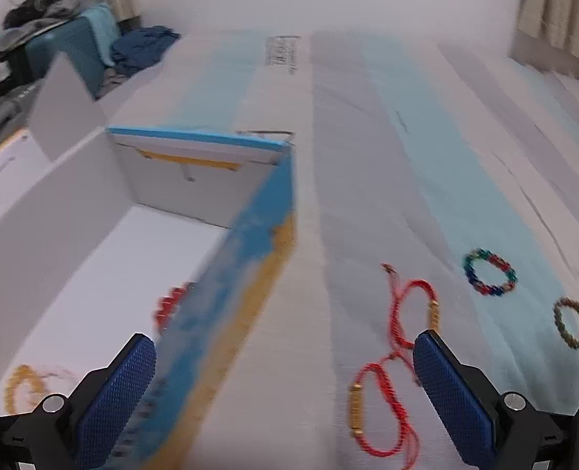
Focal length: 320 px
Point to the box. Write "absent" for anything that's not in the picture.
x=234, y=273
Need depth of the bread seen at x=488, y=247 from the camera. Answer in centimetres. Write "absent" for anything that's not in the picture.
absent
